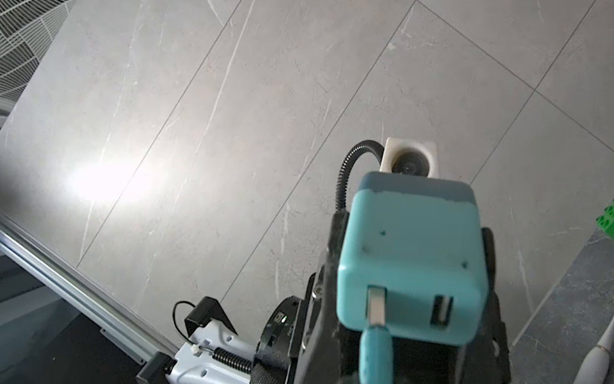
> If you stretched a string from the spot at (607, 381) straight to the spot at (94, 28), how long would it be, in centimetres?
90.8
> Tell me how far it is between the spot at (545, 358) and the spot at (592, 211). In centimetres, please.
26.8
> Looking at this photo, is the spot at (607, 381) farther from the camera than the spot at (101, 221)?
no
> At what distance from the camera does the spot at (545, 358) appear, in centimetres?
48.4
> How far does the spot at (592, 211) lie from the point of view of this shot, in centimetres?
59.6
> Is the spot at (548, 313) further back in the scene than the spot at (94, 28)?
no
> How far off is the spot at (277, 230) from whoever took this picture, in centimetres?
72.8
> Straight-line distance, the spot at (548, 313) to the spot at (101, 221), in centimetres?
76.6
